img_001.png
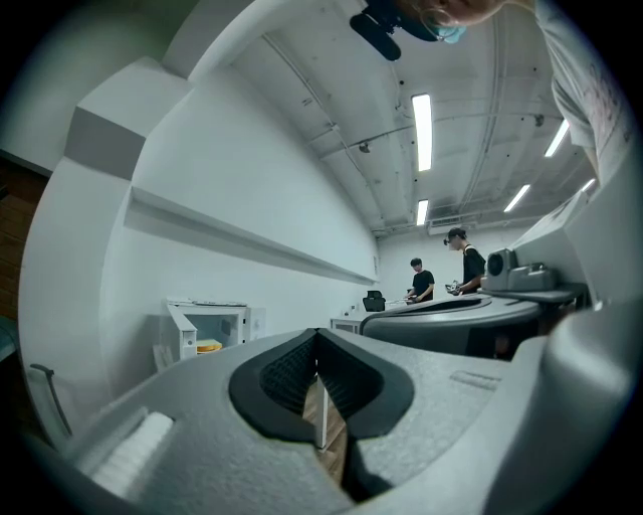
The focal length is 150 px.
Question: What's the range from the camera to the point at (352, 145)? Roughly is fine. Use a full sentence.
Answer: Measured from the camera, the point at (352, 145) is 69 in away.

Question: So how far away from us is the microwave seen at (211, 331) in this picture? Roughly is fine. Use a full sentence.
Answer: The scene depth at the microwave seen at (211, 331) is 28 in.

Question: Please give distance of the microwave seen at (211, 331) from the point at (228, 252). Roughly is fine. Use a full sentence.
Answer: Measured point to point, the microwave seen at (211, 331) and the point at (228, 252) are 20 in apart.

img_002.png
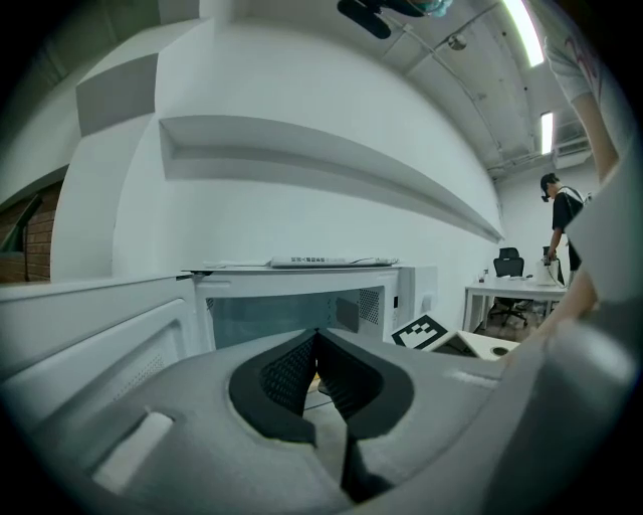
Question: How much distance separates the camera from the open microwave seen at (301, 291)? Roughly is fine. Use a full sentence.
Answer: The camera sees the open microwave seen at (301, 291) at a depth of 8 in.

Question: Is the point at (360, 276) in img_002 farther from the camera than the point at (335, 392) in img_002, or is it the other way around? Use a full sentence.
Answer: Of the point at (360, 276) in img_002 and the point at (335, 392) in img_002, the one sitting further away is the point at (360, 276) in img_002.

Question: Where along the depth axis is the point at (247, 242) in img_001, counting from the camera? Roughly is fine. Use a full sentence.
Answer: The z-distance from the camera to the point at (247, 242) in img_001 is 43 in.

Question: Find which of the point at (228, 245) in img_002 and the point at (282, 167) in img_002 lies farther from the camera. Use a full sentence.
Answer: Comparing the point at (228, 245) in img_002 with the point at (282, 167) in img_002, the object at greater depth is the point at (282, 167) in img_002.

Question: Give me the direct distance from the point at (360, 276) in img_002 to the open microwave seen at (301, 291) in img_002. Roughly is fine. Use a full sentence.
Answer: Between the point at (360, 276) in img_002 and the open microwave seen at (301, 291) in img_002, the distance is 4 in.

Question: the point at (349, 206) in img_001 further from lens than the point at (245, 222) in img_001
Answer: Yes.

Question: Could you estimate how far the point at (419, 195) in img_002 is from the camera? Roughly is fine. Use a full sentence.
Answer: Along the camera's viewing axis, the point at (419, 195) in img_002 is 34 in out.

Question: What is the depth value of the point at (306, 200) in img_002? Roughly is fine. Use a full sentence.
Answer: Along the camera's viewing axis, the point at (306, 200) in img_002 is 22 in out.

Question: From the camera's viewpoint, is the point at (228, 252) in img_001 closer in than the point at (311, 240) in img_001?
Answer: Yes.

